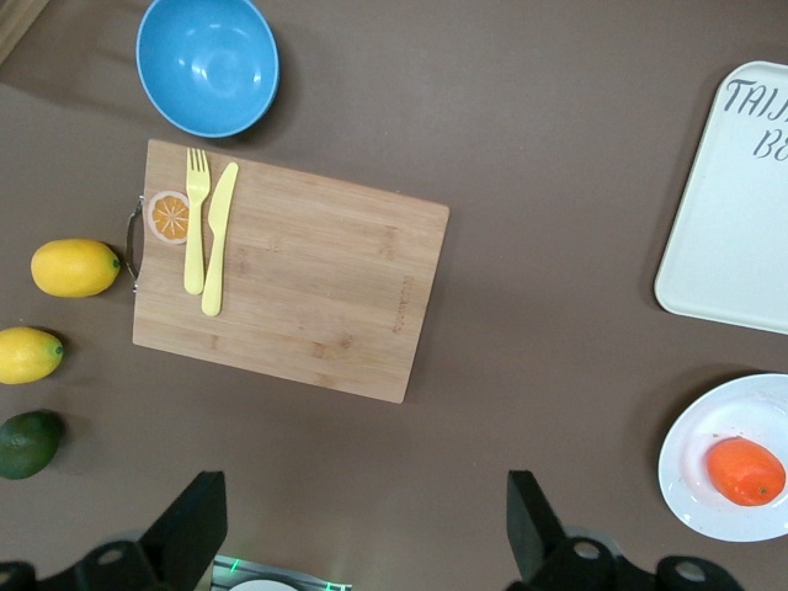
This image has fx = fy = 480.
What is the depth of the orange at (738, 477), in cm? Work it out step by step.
Actual span ≈ 7.2 cm
Edge pixels: (723, 496), (764, 448)
Apparent span = √((764 − 723)² + (496 − 448)²) = 63 px
Distance = focal length × actual span / apparent span = 480 × 7.2 / 63 = 54.9 cm
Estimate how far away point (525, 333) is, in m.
0.560
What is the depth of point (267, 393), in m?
0.590
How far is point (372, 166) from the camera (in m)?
0.521
